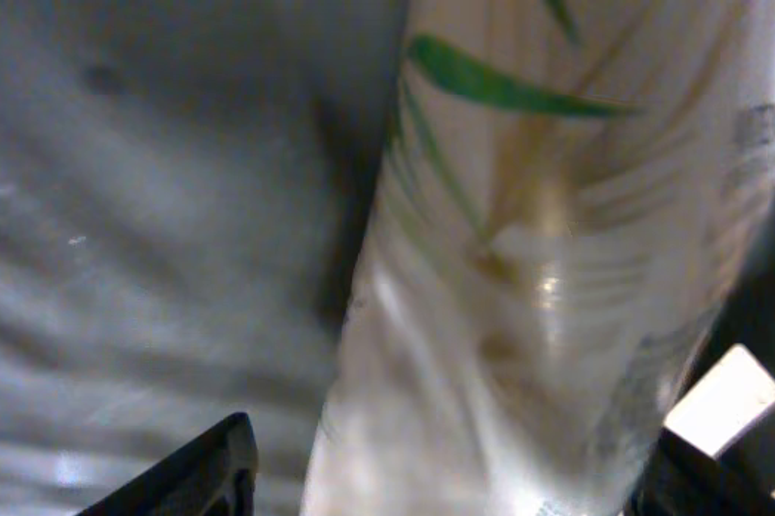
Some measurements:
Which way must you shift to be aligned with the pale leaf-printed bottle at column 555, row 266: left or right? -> Pretty sure it's right.
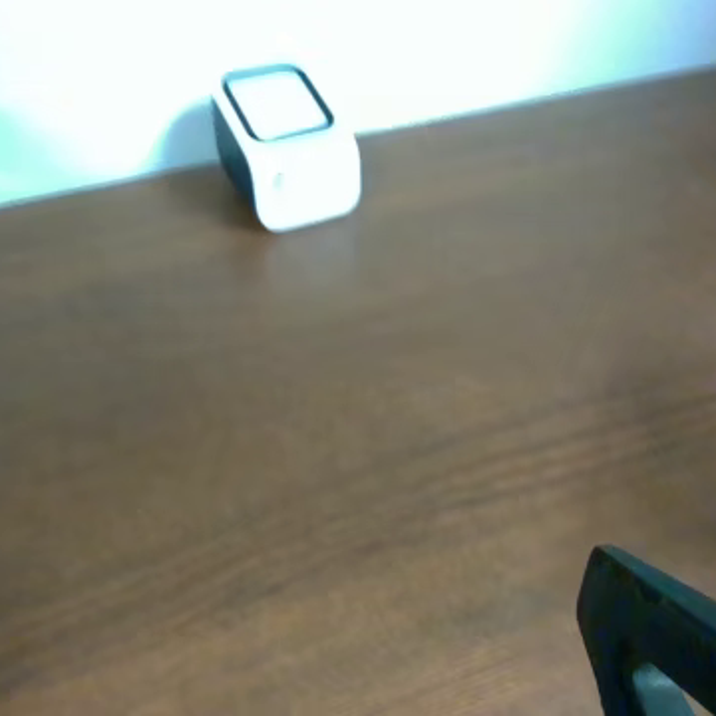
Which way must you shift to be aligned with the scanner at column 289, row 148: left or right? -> Pretty sure it's right.
